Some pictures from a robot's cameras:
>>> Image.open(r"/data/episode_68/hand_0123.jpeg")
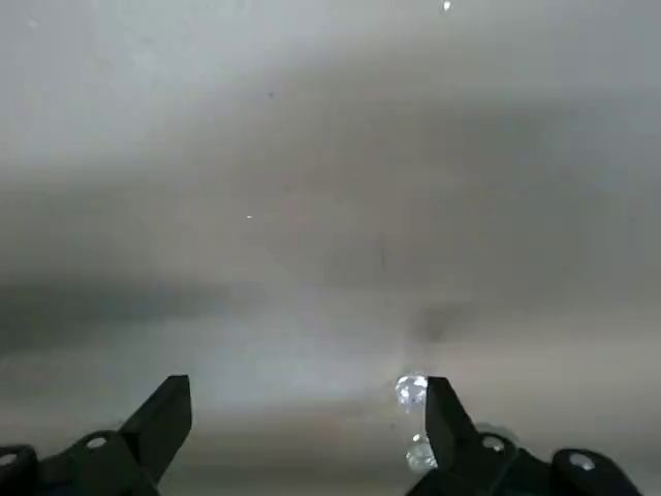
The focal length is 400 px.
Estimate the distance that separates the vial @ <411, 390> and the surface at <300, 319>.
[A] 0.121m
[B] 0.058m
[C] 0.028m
A
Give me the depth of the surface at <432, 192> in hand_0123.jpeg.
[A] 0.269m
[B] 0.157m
A
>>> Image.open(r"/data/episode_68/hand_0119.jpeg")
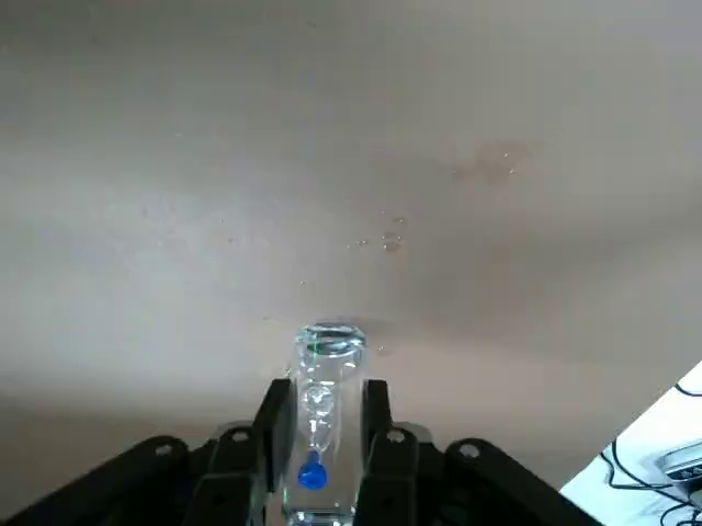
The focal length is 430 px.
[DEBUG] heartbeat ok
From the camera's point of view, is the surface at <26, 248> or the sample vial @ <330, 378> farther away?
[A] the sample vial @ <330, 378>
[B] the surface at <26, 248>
B
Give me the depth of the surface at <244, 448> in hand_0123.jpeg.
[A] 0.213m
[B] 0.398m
B
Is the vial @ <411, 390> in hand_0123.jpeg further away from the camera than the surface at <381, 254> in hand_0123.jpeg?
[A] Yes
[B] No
A
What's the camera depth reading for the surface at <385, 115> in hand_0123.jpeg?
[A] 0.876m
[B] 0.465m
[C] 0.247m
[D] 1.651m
C
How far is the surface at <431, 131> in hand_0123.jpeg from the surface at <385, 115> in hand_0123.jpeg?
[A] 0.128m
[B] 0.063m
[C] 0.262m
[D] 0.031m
D
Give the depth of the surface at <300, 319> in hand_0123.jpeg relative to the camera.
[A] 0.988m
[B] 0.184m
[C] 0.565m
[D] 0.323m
D
